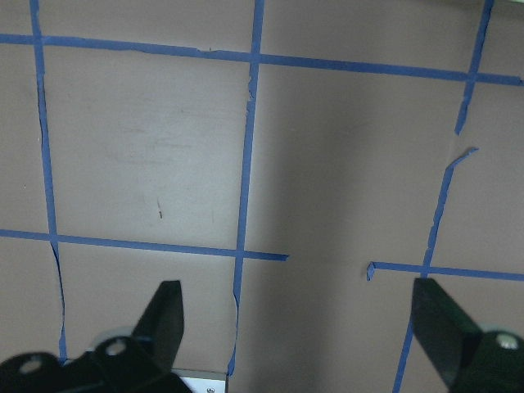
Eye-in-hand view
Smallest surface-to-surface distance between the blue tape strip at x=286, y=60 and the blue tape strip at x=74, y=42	11mm
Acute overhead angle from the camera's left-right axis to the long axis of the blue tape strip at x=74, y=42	5 deg
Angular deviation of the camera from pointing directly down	19 deg
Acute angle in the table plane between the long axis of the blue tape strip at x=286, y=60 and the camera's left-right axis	4 deg
